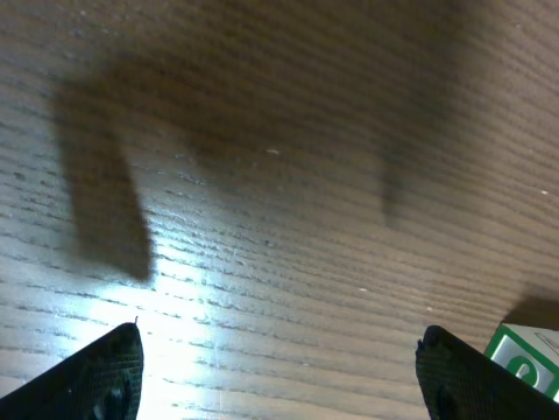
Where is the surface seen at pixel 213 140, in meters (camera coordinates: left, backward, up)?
(0.018, -0.102, 0.019)

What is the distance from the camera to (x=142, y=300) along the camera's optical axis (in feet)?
0.37

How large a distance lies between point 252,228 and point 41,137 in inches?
2.34

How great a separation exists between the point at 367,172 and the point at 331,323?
0.06m

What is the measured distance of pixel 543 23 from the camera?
0.372 feet

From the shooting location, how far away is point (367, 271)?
0.425 ft

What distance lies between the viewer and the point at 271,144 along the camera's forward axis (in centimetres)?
10.6

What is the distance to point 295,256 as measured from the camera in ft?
0.40

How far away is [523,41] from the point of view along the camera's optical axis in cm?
11.4

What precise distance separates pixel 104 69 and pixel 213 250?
0.06 m

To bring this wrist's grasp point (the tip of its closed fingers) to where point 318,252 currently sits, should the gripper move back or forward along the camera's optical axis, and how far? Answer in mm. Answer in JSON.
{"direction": "forward", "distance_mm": 27}

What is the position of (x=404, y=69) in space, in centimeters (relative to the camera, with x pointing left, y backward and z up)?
(-3.6, -10.8, 4.0)

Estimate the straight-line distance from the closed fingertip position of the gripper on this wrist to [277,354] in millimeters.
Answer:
41

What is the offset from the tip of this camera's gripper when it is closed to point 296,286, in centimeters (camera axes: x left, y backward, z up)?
(-0.6, -3.0, 0.9)

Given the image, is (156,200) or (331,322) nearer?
(156,200)

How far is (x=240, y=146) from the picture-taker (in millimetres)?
104

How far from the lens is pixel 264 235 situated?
116 mm

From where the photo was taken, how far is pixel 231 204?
0.11 m

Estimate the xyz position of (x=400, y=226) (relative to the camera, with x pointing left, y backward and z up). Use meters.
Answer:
(-0.040, -0.126, -0.006)

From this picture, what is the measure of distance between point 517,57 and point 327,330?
0.353ft

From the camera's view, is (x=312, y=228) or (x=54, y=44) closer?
(x=54, y=44)

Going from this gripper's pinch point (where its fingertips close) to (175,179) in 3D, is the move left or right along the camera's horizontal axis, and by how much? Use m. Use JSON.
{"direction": "left", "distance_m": 0.028}

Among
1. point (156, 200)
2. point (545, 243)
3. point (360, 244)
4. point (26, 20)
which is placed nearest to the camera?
point (26, 20)

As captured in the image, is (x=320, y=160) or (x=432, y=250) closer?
(x=320, y=160)

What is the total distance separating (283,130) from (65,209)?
2.44 inches

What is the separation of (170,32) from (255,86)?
0.02 m

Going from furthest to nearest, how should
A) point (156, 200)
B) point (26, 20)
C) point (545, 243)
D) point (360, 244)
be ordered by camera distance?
point (545, 243) → point (360, 244) → point (156, 200) → point (26, 20)
